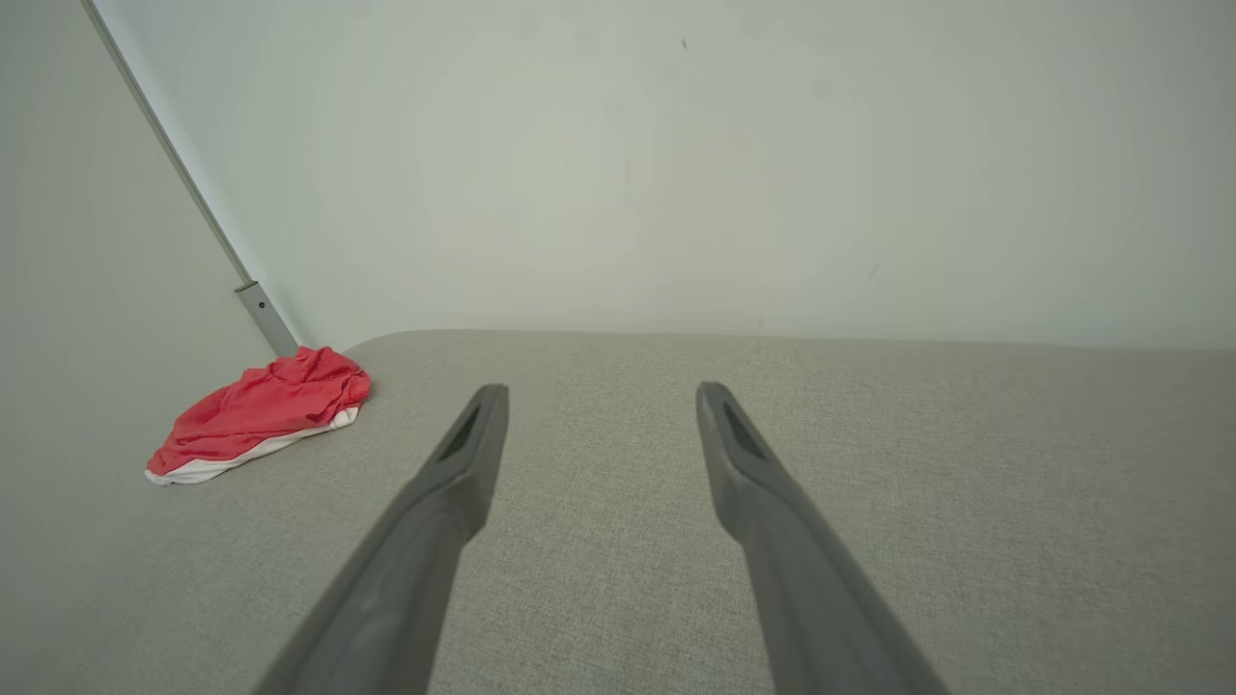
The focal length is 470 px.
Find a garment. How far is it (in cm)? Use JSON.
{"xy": [262, 414], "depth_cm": 43.5}
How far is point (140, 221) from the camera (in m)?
0.75
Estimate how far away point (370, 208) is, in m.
0.72
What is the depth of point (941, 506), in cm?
23.2
